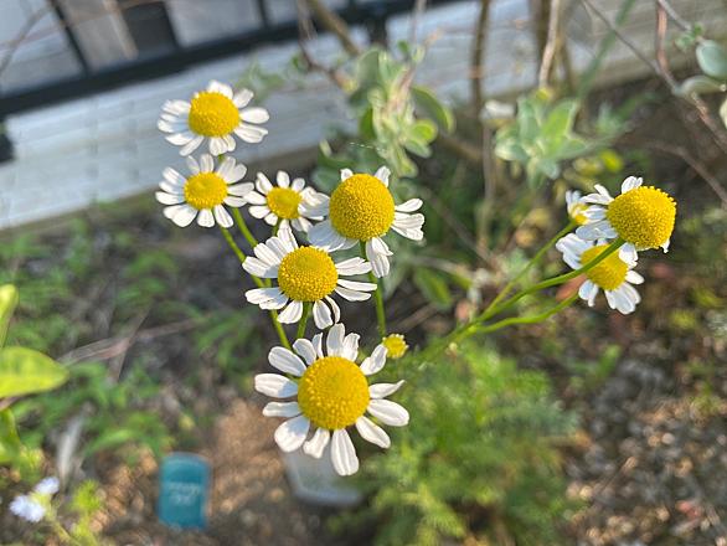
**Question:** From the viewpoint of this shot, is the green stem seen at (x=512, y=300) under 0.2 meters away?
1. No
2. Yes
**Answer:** 2

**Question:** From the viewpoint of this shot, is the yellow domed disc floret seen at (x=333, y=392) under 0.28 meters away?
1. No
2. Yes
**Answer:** 2

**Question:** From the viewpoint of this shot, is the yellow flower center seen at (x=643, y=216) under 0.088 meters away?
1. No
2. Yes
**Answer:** 1

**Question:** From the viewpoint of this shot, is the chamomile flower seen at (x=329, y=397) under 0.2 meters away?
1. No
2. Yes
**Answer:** 2

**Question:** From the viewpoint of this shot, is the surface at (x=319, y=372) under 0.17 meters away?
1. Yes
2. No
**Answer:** 1

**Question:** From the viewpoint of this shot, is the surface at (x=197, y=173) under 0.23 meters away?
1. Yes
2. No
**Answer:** 1

